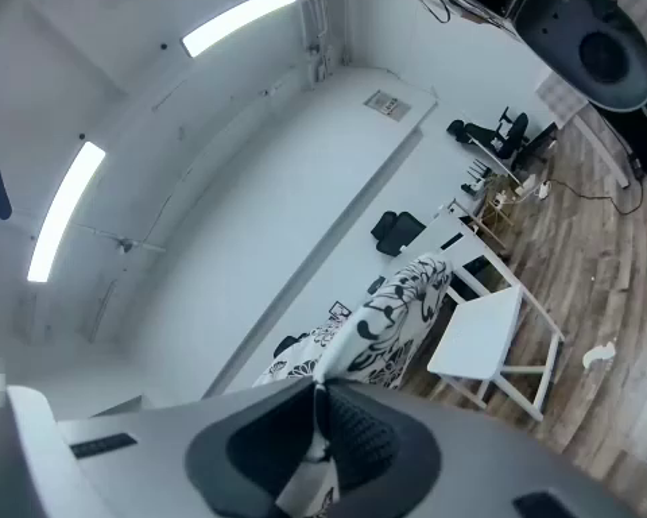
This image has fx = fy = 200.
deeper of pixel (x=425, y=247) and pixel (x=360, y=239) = Pixel (x=360, y=239)
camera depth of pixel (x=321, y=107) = 240cm
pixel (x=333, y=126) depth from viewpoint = 232cm
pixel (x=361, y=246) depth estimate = 209cm
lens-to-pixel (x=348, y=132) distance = 228cm
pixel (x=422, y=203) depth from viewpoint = 208cm
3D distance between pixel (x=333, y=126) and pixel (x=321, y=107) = 39cm
